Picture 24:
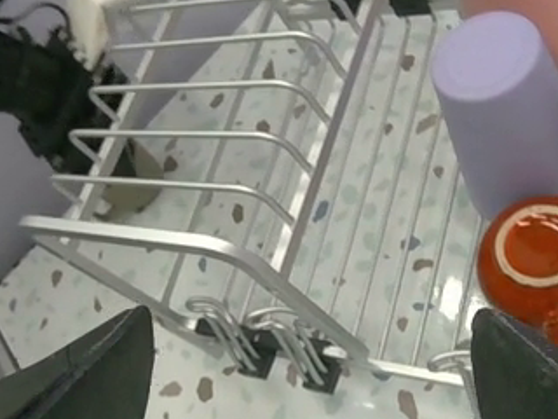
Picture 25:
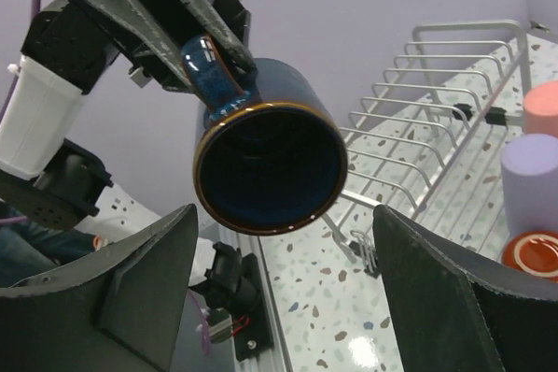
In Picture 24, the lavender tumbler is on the right.
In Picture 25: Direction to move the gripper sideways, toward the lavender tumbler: right.
